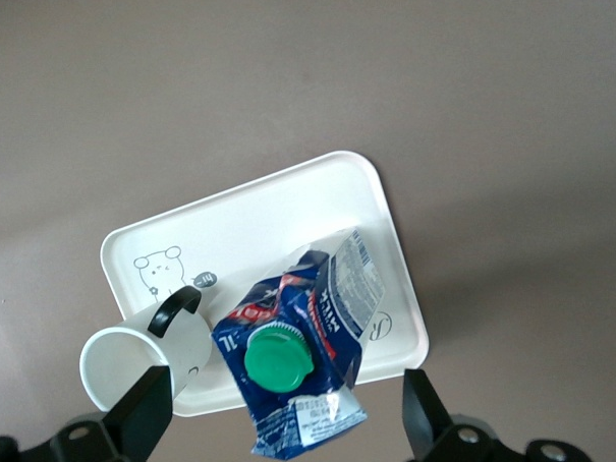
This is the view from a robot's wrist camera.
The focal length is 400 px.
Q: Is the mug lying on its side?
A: Yes, the mug is lying on its side.
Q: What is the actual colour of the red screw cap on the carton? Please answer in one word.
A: Green
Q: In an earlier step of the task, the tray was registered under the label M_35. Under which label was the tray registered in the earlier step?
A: The tray was registered under the label M_35.
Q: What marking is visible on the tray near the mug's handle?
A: A line-drawn cartoon bear
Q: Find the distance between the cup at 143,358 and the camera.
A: 409 millimeters
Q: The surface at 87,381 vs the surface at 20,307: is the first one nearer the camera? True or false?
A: true
